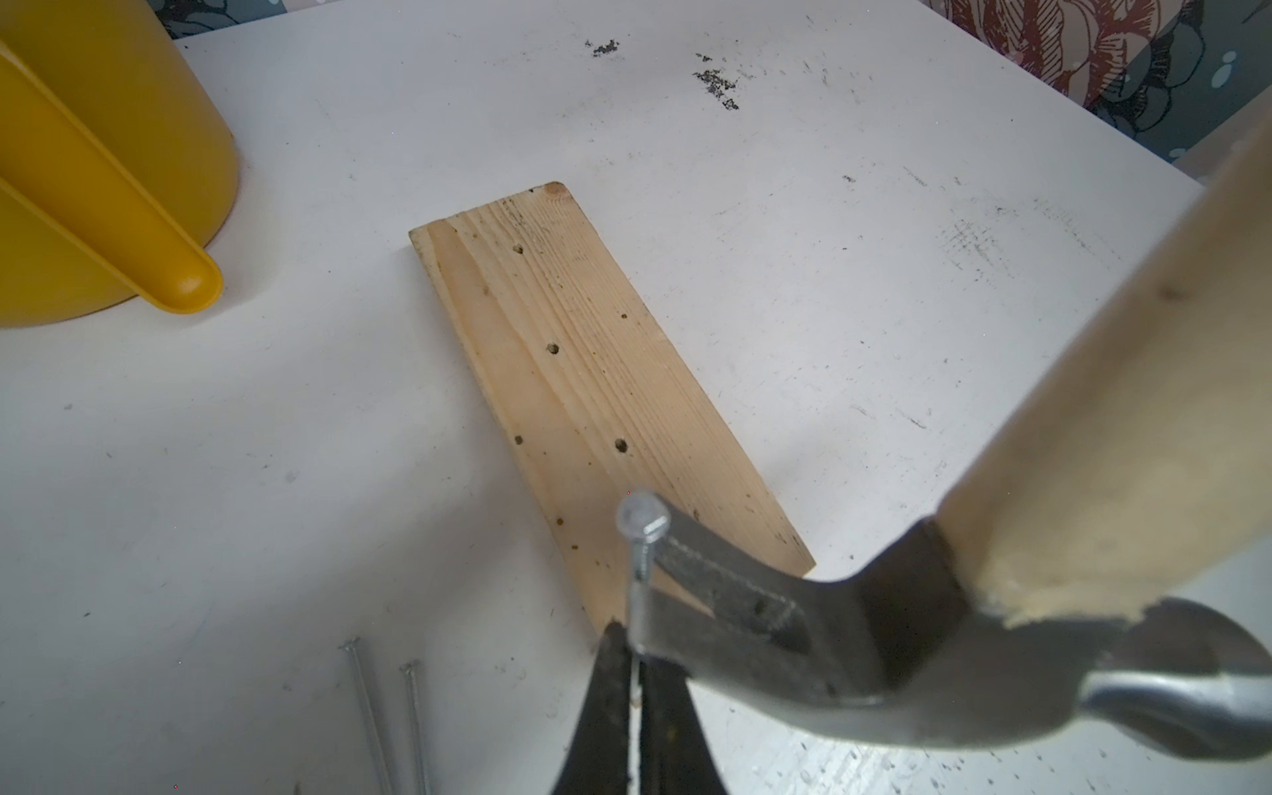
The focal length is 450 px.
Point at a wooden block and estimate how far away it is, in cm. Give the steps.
Position in the image: (607, 415)
Edge pixels: (511, 447), (685, 365)
Size in the image = sqrt((685 - 511)^2 + (447 - 365)^2) = 192 px
Real size ≈ 7.7 cm
Distance from the camera = focal length * real size / size in the image = 450 * 7.7 / 192 = 18.0 cm
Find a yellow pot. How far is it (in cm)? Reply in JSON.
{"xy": [130, 95], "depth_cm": 17.7}
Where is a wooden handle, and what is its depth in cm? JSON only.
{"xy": [1115, 489], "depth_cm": 5.4}
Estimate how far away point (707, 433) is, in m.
0.177
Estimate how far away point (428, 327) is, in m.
0.229
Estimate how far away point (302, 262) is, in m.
0.237
